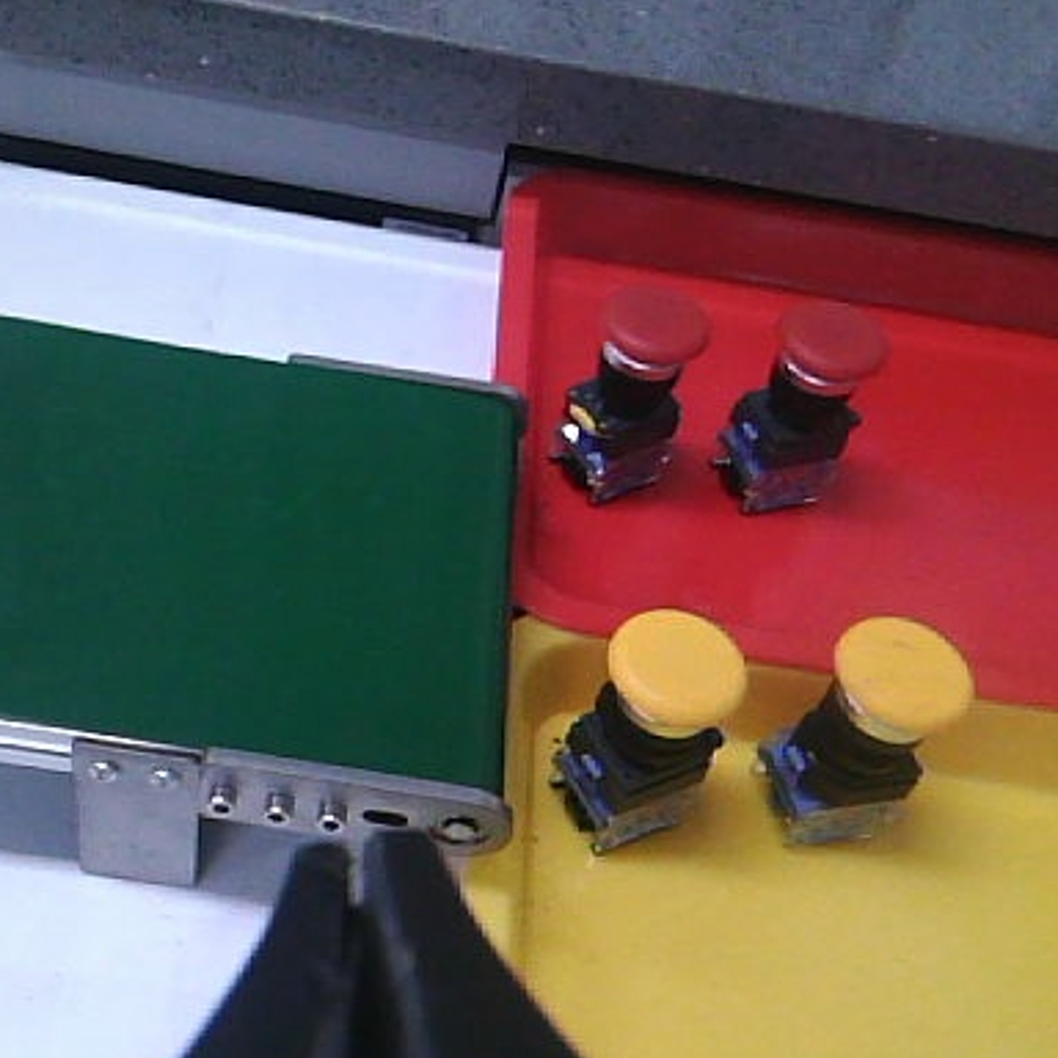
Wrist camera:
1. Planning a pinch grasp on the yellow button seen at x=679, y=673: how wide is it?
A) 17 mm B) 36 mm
B
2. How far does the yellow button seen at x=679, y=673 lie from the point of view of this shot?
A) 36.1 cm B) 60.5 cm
A
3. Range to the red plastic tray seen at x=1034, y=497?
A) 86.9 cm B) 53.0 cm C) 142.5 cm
B
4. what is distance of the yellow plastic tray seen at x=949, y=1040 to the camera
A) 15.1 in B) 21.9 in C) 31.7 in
A
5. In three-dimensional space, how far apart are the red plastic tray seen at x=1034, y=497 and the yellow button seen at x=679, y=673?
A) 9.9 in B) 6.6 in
A
